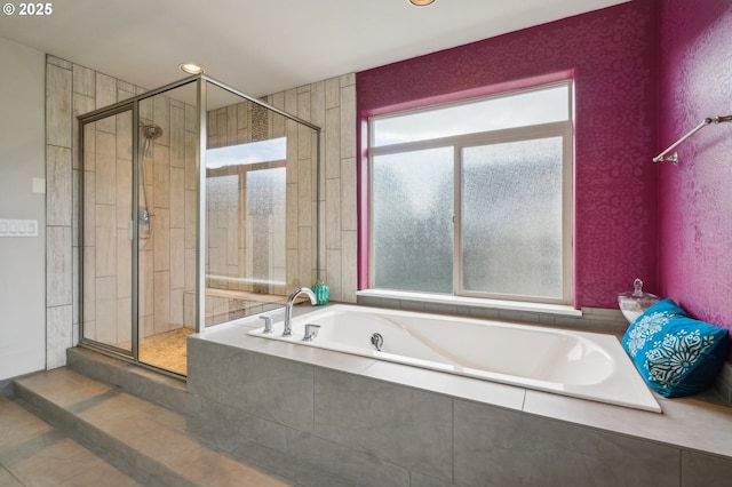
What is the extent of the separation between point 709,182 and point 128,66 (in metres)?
3.75

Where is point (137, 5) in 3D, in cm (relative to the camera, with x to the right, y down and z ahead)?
(-133, -139, 198)

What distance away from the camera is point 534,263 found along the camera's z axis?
2.33 metres

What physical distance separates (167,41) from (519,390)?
117 inches

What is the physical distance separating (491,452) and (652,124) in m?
2.00

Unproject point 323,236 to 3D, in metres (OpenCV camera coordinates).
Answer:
(-0.38, -0.07, 3.00)

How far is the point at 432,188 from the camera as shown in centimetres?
268

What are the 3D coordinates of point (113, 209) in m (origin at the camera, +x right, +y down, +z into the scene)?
(-1.89, -0.25, 2.55)

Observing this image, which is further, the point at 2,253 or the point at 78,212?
the point at 78,212

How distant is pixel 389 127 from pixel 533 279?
1.65 meters

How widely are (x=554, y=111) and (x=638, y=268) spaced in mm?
1123

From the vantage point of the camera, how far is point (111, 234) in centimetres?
256

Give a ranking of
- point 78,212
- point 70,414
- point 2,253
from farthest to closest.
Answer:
point 78,212 → point 2,253 → point 70,414

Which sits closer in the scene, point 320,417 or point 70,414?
point 320,417

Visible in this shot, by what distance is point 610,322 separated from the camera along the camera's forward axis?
2.04 m

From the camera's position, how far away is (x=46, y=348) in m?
2.52

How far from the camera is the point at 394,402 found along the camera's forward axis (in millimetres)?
1318

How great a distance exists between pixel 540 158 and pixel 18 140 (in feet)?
11.9

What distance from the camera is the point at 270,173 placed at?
8.63 feet

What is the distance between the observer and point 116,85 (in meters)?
2.93

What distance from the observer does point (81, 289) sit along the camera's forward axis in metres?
2.70

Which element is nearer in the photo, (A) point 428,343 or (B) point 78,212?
(A) point 428,343

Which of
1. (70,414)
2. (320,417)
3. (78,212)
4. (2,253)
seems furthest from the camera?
(78,212)
